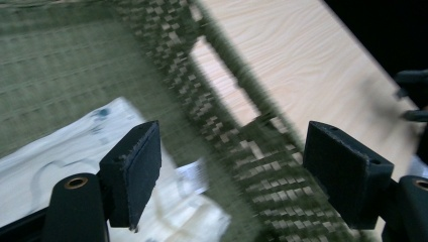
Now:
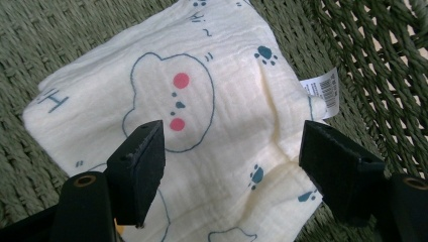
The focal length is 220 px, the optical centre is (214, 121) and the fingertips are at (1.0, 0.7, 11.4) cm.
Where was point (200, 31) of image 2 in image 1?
[98, 141]
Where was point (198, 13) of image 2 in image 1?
[98, 126]
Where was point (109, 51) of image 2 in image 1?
[14, 163]
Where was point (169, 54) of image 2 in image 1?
[69, 162]
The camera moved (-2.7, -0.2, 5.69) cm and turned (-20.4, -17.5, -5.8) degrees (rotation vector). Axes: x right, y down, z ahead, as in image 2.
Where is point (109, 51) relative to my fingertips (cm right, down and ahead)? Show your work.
In image 1: (14, 163)
Lens distortion: small
Corrected for the turn = (14, 163) rotated by (20.4, 17.5, 5.8) degrees = (112, 69)
Disparity in y = 69 - 51 = 18 px
Pixels from centre = 69 - 121 = -52 px
Depth = (focal length * move down - pixels from centre * move ahead) / disparity = (220 * (-0.2) - (-52) * 5.69) / 18 = (-44 - (-295.88)) / 18 = 251.88 / 18 = 14.0 cm
Right of the camera = (x - centre x) * depth / focal length = (109 - 214) * 14.0 / 220 = -6.7 cm
Down from the camera = (y - centre y) * depth / focal length = (51 - 121) * 14.0 / 220 = -4.5 cm
Offset = (right, down, depth) - fingertips = (-6.7, -4.5, 14.0) - (1.0, 0.7, 11.4) = (-7.7, -5.2, 2.6) cm
Between the fingers? no
